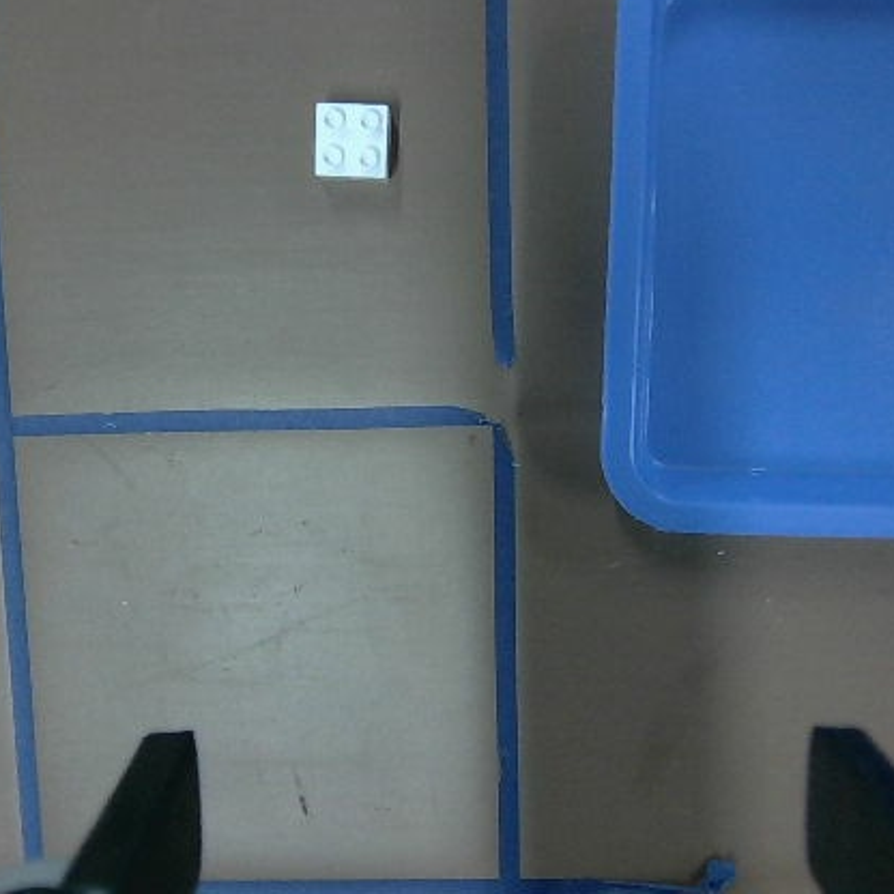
### Do you know how far the fingertips are from the blue tray at (862, 271)?
36.8 cm.

